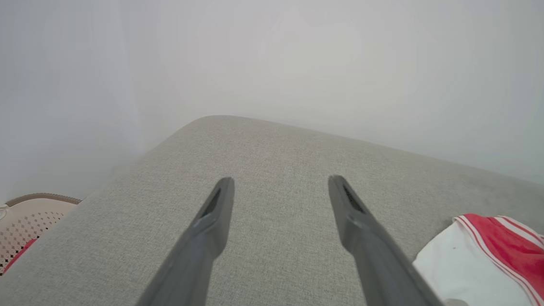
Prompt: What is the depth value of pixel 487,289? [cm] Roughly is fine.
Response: Around 23 cm.

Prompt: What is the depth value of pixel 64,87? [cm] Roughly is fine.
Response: Around 62 cm.

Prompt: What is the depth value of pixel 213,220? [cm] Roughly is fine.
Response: Around 8 cm.

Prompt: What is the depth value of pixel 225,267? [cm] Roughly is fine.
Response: Around 24 cm.

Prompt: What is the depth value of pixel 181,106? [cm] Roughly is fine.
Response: Around 79 cm.

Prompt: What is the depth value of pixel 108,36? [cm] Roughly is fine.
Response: Around 68 cm.

